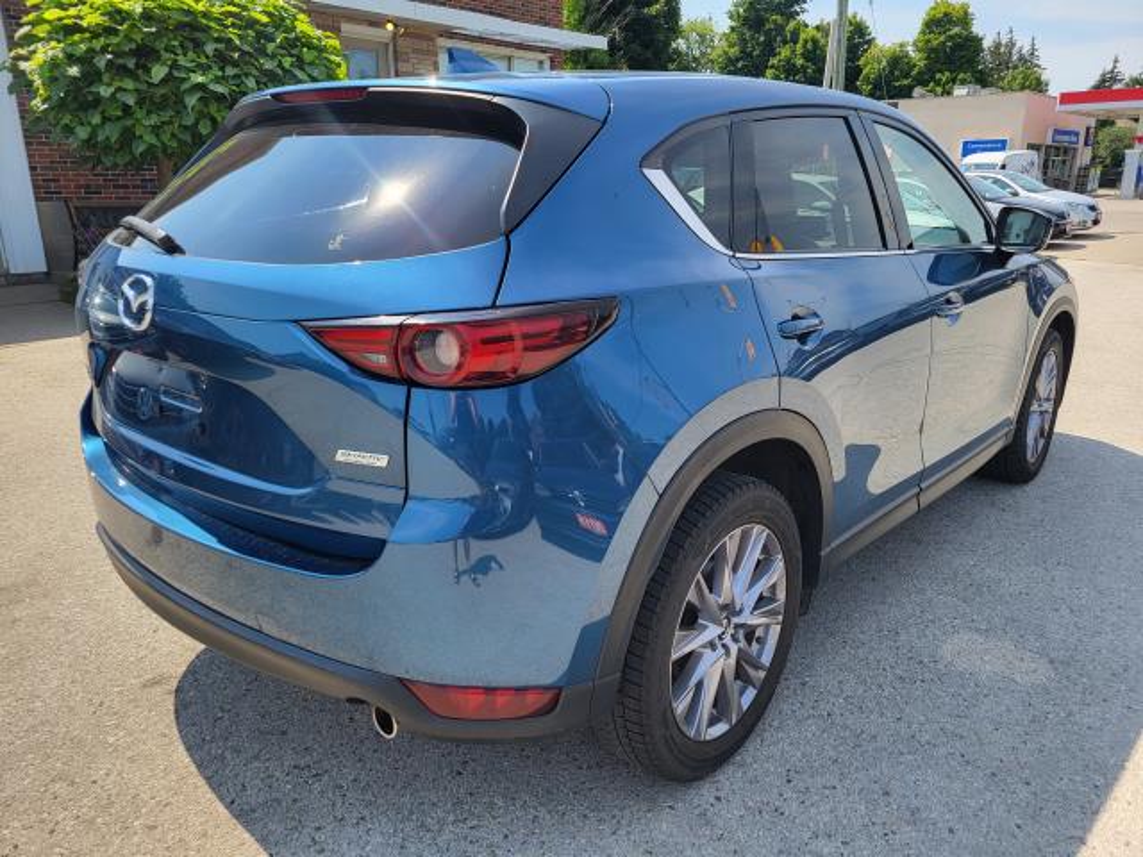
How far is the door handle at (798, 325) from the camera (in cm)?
195.3
